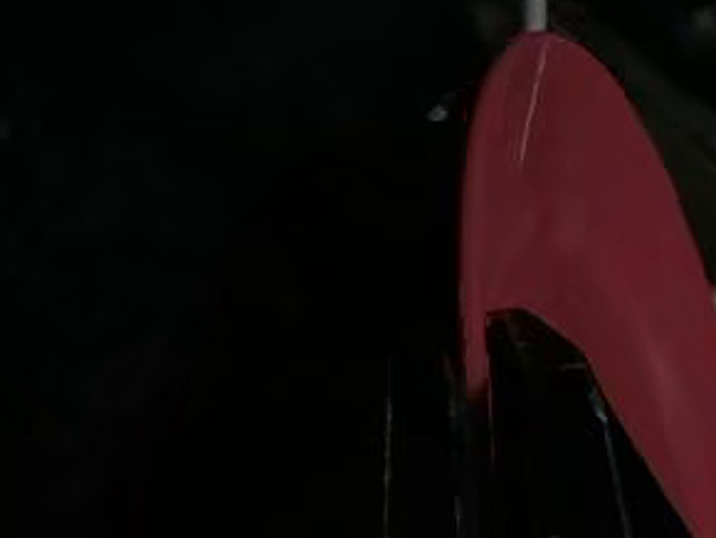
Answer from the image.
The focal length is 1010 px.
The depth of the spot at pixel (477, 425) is 3 in.
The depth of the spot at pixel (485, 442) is 3 in.
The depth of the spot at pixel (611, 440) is 3 in.
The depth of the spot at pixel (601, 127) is 8 in.
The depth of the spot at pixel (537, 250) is 8 in.
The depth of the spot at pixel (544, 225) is 8 in.
